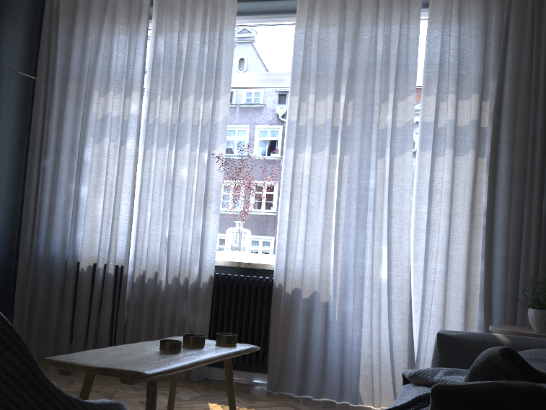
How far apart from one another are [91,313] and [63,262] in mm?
459

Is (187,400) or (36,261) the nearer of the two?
(187,400)

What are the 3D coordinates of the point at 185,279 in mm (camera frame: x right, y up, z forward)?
(-609, -518, 4437)

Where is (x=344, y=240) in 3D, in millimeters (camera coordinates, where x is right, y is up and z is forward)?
(458, -229, 4077)

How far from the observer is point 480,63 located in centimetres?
398

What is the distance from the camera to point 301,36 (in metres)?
4.39

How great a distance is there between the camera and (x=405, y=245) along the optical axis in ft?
13.0

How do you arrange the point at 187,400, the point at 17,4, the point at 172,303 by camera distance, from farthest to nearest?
1. the point at 17,4
2. the point at 172,303
3. the point at 187,400

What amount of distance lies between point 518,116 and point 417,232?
3.03 ft

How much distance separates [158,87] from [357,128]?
1.51 metres

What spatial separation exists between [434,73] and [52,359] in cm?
318

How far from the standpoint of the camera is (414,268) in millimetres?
3945

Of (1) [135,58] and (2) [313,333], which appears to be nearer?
(2) [313,333]

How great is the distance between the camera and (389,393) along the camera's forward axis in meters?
3.89

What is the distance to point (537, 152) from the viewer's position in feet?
12.3

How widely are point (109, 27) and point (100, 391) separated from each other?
8.73 ft

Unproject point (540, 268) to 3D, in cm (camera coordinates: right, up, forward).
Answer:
(159, -38, 373)

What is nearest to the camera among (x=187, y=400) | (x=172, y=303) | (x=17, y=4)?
(x=187, y=400)

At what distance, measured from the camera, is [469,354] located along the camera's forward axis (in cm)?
267

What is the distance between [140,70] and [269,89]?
96cm

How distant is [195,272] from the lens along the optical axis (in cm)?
442

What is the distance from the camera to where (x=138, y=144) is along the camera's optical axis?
15.3 ft

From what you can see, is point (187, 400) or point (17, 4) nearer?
point (187, 400)
